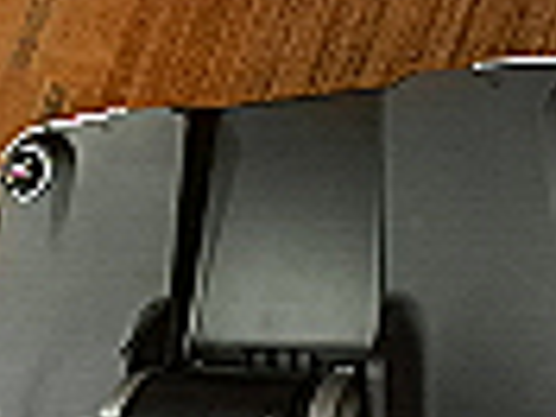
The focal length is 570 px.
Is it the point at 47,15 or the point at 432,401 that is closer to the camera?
the point at 432,401

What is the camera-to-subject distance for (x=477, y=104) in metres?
0.42

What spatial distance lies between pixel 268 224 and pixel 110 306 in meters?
0.16

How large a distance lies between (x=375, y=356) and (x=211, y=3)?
609mm

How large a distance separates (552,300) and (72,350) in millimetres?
404

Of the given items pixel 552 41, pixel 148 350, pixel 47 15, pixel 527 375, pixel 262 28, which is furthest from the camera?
pixel 47 15

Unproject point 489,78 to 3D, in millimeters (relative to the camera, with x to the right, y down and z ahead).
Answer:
(164, -101, 423)

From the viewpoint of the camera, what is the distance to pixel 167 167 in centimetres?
54.4

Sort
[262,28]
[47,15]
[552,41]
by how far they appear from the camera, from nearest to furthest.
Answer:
[552,41] → [262,28] → [47,15]

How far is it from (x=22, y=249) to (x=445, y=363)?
1.351 ft

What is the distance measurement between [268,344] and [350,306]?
3.00 inches

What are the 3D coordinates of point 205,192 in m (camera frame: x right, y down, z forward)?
(-0.063, -0.014, 0.531)

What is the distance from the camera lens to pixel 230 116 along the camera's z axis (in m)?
0.55

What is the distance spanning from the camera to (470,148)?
0.42m

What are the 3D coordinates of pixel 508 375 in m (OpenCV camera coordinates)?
(0.157, 0.115, 0.372)

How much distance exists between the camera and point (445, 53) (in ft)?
2.31

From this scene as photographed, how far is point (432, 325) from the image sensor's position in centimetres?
39.9

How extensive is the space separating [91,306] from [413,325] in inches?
11.48

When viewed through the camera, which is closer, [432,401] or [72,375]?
[432,401]

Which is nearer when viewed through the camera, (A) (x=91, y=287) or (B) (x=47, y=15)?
(A) (x=91, y=287)

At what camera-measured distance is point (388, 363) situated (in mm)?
403

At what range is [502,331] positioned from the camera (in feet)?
1.25

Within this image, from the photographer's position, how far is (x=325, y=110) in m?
0.51
